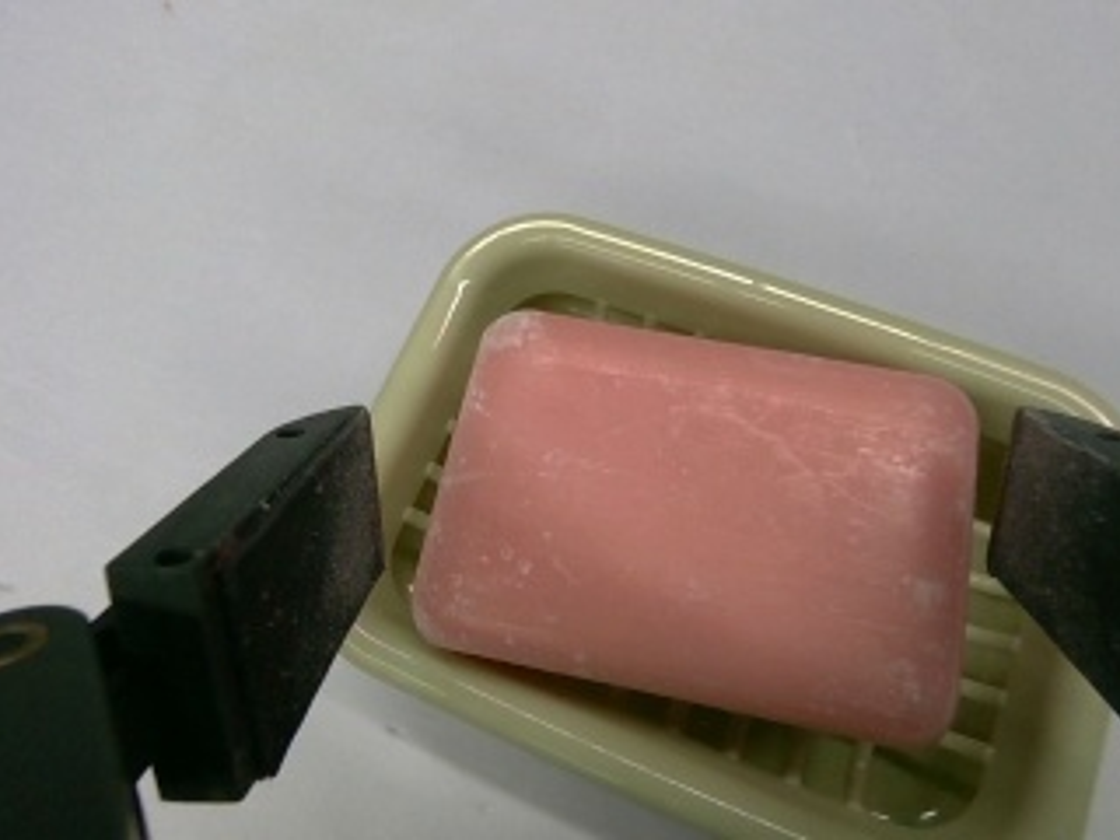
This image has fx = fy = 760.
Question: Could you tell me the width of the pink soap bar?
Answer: 5.1 cm

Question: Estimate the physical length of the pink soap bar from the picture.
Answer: 7.5 cm

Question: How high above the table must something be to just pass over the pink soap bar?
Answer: 4.6 cm

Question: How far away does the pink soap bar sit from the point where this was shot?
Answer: 10.5 cm

